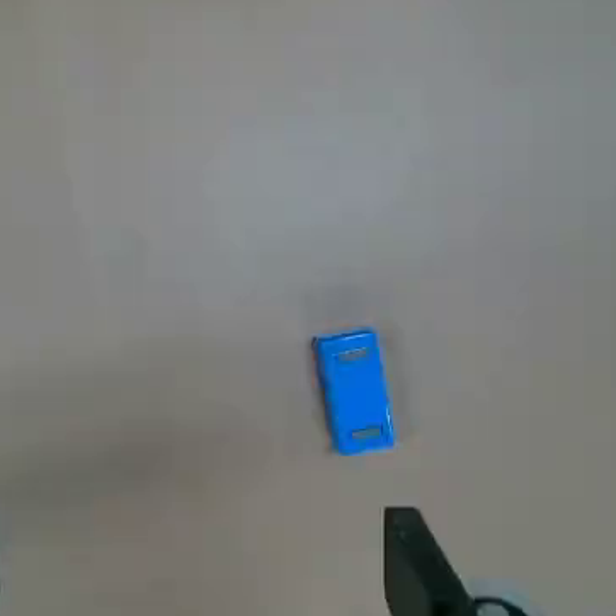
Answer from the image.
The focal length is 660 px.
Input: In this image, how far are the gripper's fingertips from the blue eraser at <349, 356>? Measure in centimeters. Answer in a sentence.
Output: The Euclidean distance from the gripper fingertips to the blue eraser at <349, 356> is 44.8 cm.
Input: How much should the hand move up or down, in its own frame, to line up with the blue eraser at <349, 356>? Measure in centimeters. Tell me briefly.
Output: It's 6.2 cm down.
